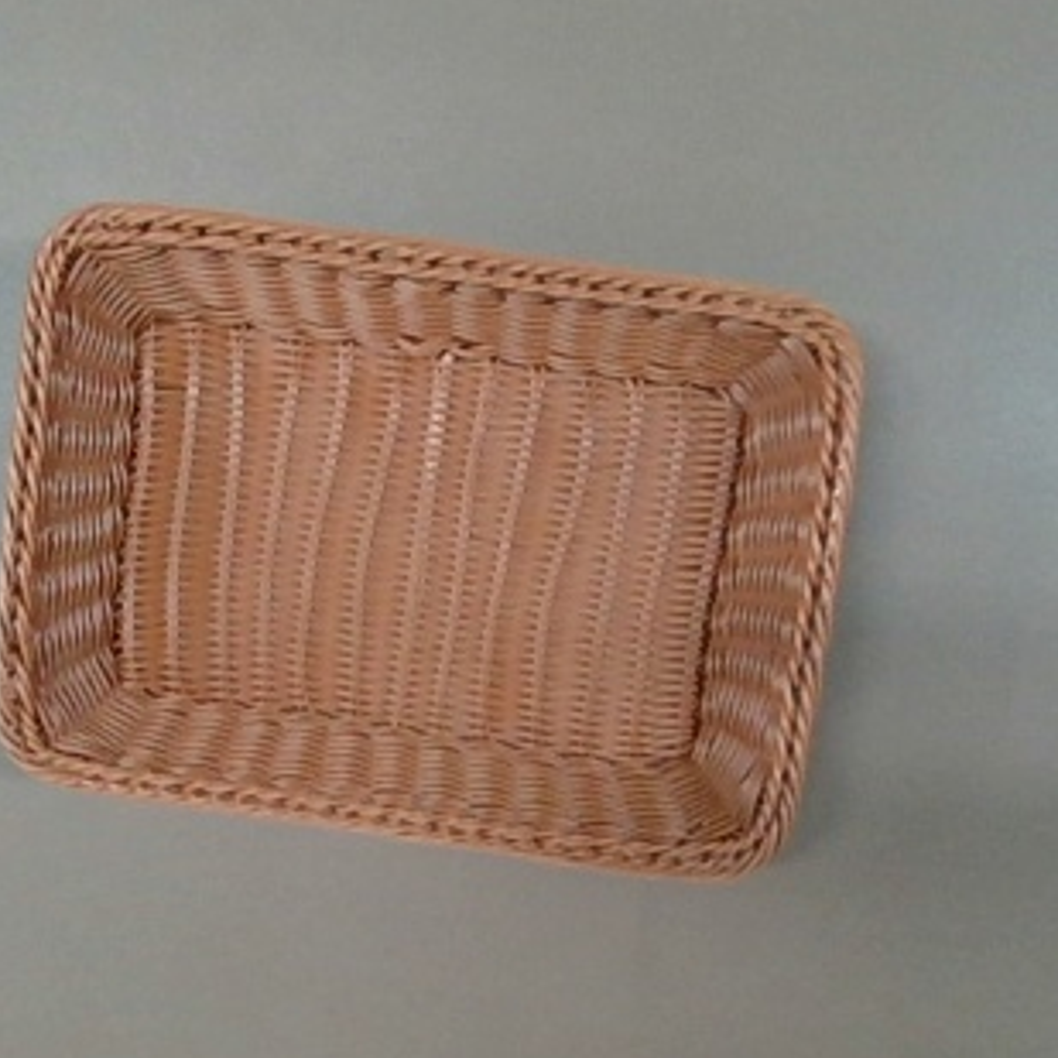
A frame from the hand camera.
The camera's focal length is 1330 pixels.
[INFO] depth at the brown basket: 60.9 cm
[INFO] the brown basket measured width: 24.3 cm
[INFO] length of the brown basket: 34.4 cm
